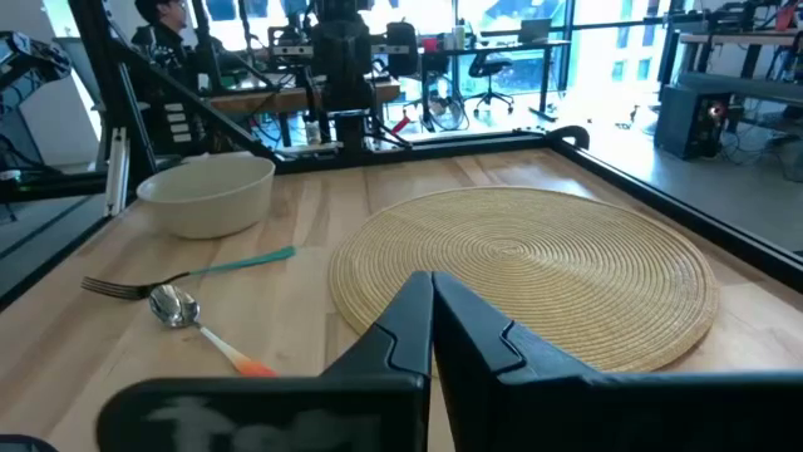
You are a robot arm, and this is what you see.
If the robot was trying to centre the spoon at [173, 305], did its aim overshoot to the left?
Answer: no
Would a sideways shift to the camera's right take the gripper away from or toward the fork at [118, 290]?
Answer: away from
